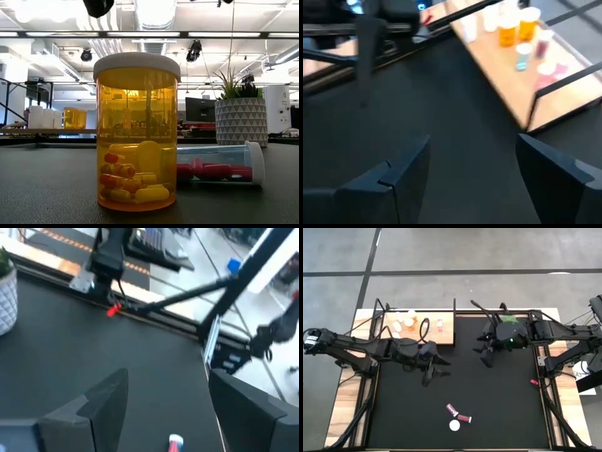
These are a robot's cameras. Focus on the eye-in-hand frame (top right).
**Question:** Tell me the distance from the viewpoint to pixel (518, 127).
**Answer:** 44.9 centimetres

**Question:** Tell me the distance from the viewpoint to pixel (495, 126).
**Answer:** 46.0 centimetres

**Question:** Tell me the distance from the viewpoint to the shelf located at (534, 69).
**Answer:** 46.5 centimetres

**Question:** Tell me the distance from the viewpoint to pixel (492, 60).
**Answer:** 50.1 centimetres

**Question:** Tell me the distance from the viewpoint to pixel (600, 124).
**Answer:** 41.7 centimetres

